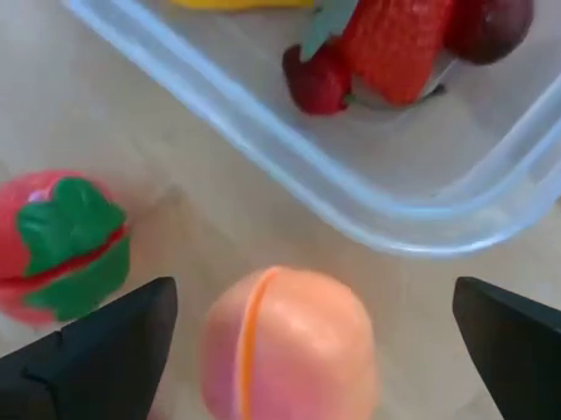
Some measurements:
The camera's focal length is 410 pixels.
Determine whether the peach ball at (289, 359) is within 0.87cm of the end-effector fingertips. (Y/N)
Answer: N.
